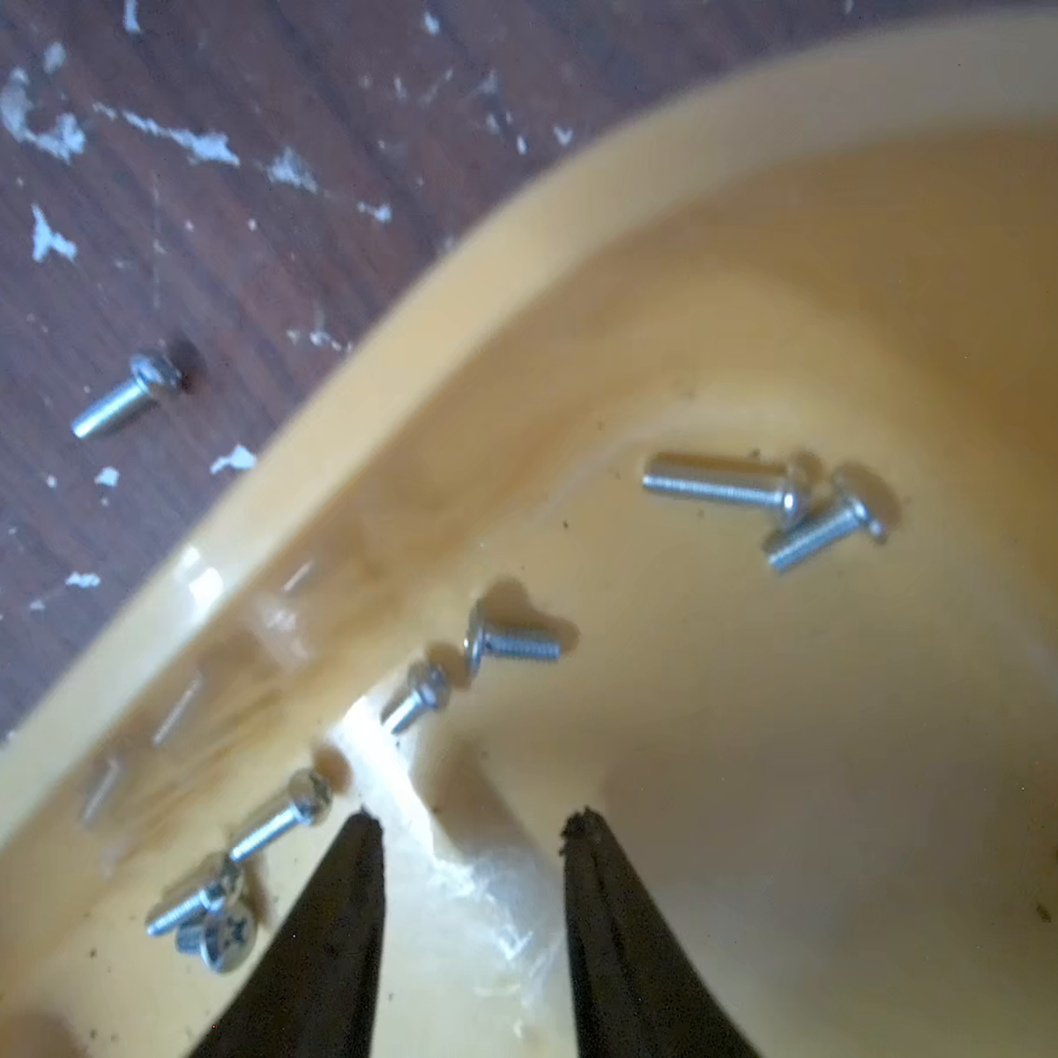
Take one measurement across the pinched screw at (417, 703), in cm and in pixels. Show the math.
Actual span ≈ 1.4 cm
Edges: (400, 733), (439, 667)
Span in the image = sqrt((439 - 400)^2 + (733 - 667)^2) = 77 px
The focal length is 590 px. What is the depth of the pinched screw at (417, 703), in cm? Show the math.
Depth = focal length * actual span / span in the image = 590 * 1.4 / 77 = 10.7 cm
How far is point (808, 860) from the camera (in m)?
0.100
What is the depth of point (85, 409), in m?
0.118
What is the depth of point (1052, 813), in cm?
9.3
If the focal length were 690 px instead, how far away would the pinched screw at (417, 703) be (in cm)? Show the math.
Depth = focal length * actual span / span in the image = 690 * 1.4 / 77 = 12.5 cm
